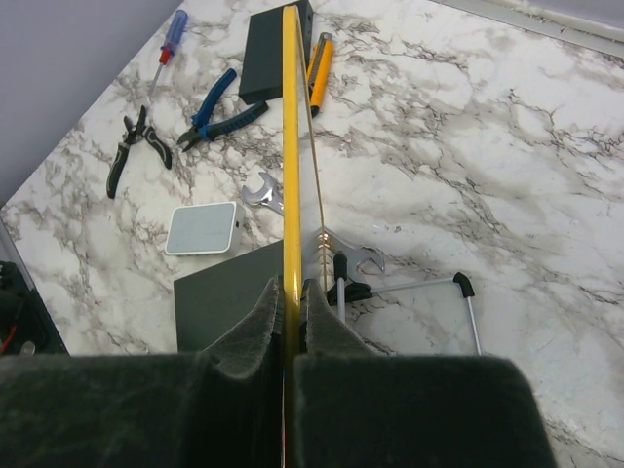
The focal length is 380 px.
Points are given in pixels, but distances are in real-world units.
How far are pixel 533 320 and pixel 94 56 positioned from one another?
84.7 cm

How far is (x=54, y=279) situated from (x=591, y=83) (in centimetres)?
77.6

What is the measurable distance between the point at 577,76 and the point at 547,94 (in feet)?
0.114

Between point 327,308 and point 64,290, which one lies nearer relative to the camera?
point 327,308

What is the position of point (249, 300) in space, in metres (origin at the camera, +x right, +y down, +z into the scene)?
(-0.075, 0.072, 0.432)

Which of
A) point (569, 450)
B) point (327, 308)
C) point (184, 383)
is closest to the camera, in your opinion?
point (184, 383)

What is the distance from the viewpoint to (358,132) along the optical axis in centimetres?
48.7

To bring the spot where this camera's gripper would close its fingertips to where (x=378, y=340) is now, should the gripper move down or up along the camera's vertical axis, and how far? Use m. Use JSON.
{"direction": "down", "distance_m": 0.087}

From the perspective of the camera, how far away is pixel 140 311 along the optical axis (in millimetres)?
518

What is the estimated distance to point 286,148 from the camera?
147mm

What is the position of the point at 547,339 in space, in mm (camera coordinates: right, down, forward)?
(208, 92, 338)

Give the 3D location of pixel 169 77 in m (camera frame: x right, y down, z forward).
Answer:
(-0.260, -0.284, 0.675)

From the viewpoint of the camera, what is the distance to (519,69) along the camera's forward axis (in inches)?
17.19

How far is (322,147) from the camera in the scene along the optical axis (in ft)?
1.639

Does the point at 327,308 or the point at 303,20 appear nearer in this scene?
the point at 327,308

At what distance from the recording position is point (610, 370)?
315mm

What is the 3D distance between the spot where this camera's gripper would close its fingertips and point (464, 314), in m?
0.273

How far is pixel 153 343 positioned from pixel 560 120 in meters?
0.545

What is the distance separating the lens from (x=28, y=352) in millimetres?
552

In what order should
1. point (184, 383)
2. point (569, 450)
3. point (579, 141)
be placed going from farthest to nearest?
point (579, 141) > point (569, 450) > point (184, 383)

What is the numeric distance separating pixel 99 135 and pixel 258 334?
0.744 m

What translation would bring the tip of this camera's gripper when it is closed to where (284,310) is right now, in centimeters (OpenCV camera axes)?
(-0.3, 0.1, -4.1)

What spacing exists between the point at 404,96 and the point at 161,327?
0.431m

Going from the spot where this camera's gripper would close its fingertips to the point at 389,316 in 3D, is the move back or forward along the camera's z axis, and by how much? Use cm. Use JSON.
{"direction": "forward", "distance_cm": 24.6}

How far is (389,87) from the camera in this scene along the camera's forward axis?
49.4 cm

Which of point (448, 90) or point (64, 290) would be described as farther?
point (64, 290)

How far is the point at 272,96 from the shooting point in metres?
0.553
